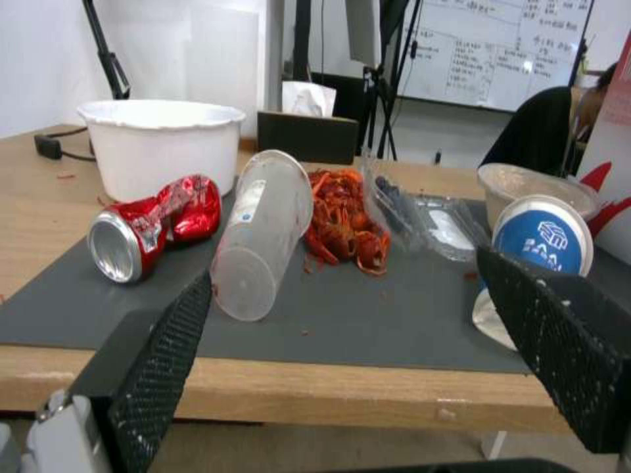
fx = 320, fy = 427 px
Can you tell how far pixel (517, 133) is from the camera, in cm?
Approximately 171.3 cm.
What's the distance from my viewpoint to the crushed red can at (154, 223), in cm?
Approximately 30.8 cm.
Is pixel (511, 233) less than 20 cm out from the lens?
No.
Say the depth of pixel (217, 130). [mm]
Approximately 441 mm.
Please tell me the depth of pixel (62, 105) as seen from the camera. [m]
Approximately 0.773 m.
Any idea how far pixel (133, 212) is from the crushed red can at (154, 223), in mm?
Approximately 20 mm.
